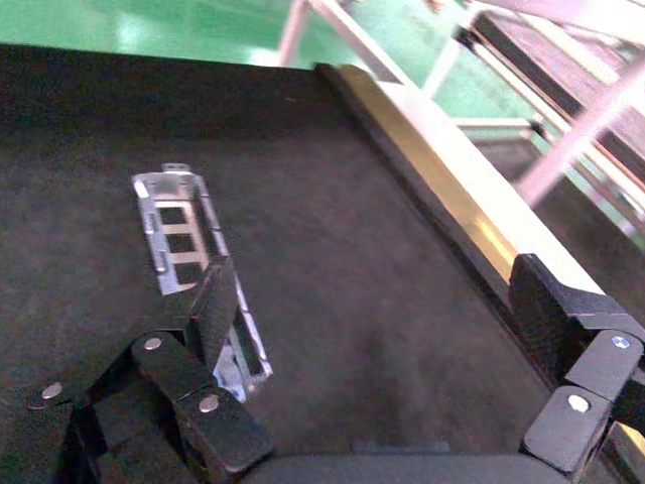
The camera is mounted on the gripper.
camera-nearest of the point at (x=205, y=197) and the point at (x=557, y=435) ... the point at (x=557, y=435)
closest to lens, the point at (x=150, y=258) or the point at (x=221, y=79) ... the point at (x=150, y=258)
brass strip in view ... yes
